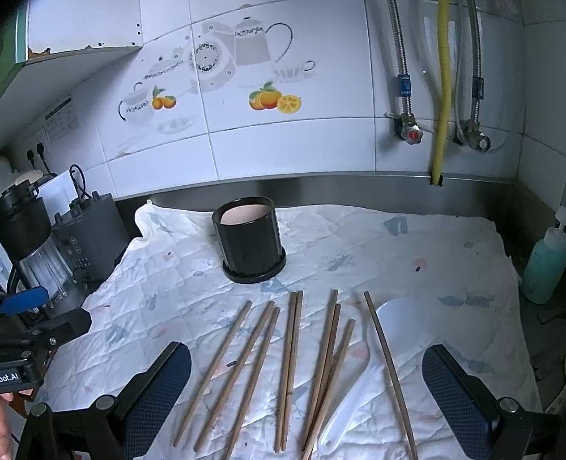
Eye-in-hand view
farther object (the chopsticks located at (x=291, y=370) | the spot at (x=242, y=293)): the spot at (x=242, y=293)
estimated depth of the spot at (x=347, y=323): 34.2 cm
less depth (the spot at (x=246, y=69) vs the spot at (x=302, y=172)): the spot at (x=246, y=69)
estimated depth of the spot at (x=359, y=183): 50.5 cm
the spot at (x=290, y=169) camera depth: 55.0 cm
